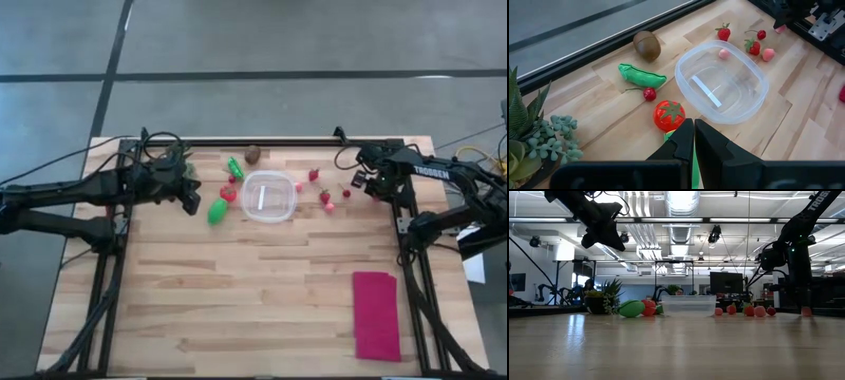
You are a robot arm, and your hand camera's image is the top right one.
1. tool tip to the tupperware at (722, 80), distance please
~28.7 centimeters
